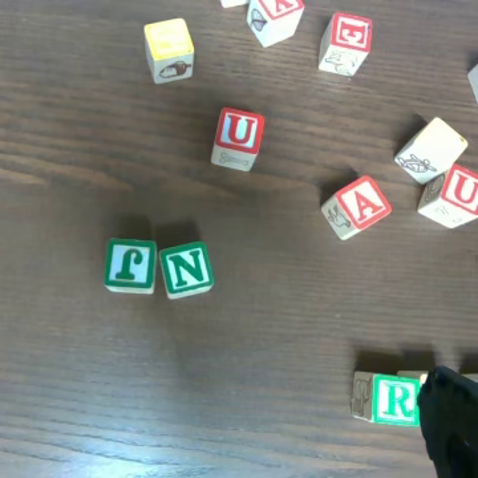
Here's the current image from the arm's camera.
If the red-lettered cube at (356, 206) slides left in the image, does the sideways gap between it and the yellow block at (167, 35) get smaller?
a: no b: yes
b: yes
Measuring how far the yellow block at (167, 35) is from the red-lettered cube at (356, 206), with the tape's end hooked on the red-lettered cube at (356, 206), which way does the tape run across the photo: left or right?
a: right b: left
b: left
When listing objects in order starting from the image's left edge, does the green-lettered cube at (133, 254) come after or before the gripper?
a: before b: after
a: before
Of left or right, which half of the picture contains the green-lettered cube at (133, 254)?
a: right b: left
b: left
